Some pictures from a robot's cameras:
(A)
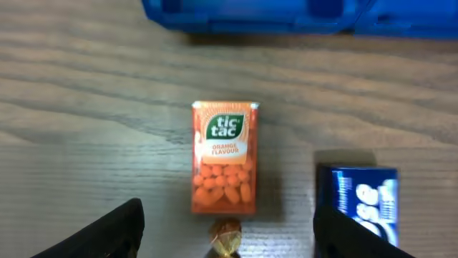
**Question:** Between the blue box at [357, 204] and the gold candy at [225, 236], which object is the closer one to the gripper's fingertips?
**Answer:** gold candy

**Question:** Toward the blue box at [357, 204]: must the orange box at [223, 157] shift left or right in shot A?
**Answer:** right

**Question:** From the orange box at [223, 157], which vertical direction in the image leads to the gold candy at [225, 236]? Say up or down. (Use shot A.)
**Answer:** down

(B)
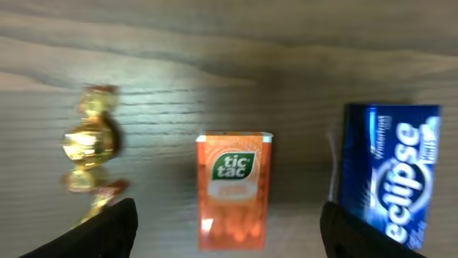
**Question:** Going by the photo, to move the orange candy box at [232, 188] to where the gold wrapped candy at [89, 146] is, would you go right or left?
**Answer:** left

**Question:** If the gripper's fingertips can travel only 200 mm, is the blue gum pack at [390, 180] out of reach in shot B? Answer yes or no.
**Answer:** no

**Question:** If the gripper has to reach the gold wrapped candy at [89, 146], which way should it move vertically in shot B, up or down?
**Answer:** up

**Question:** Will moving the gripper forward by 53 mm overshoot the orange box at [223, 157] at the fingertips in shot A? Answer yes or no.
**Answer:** yes

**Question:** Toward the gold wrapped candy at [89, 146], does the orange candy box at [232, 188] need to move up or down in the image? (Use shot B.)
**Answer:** up

